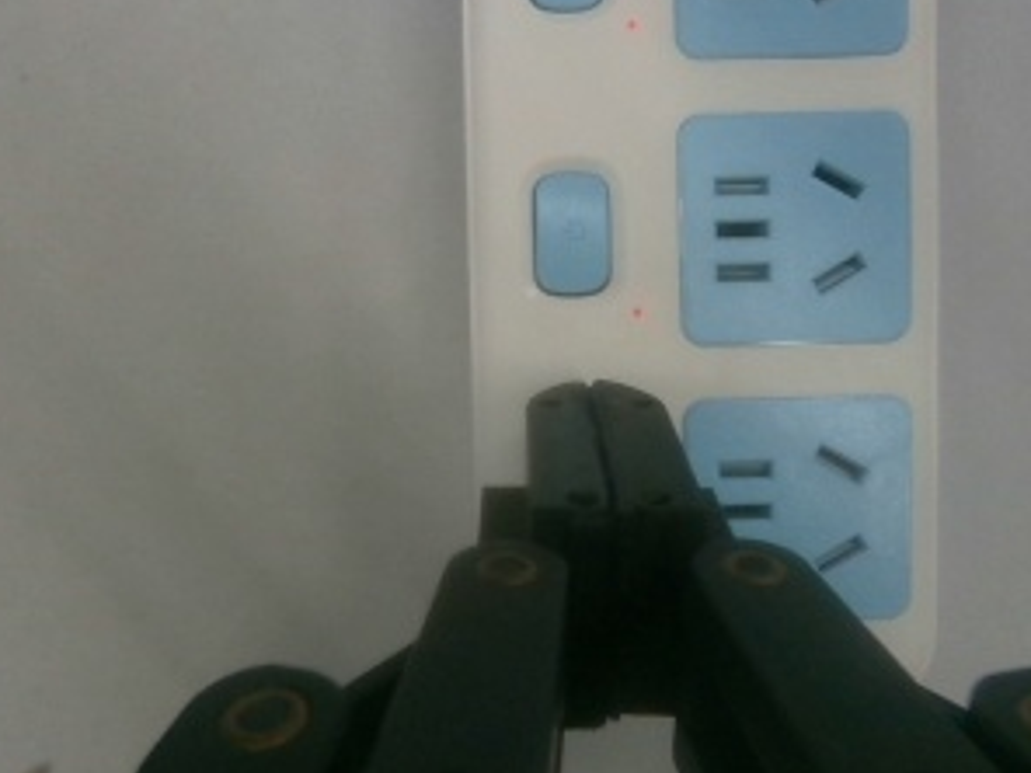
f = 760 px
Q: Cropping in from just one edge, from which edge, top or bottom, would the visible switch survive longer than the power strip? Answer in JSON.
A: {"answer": "bottom"}
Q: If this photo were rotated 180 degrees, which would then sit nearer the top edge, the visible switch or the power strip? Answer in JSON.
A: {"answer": "the power strip"}
